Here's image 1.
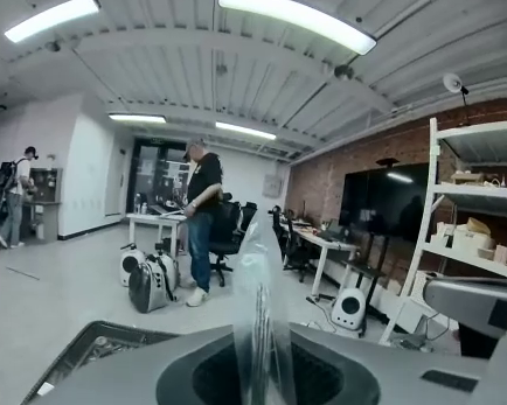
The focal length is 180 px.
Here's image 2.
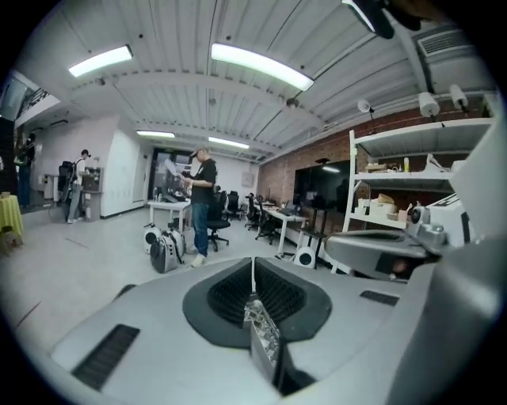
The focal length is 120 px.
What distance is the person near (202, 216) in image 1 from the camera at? 159 cm
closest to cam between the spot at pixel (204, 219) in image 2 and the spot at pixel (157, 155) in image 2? The spot at pixel (204, 219) in image 2
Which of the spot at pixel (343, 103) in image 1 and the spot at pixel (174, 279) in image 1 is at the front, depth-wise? The spot at pixel (174, 279) in image 1
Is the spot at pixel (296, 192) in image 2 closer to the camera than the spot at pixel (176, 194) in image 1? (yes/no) Yes
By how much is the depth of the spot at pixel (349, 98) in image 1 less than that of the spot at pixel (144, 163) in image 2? 125 cm
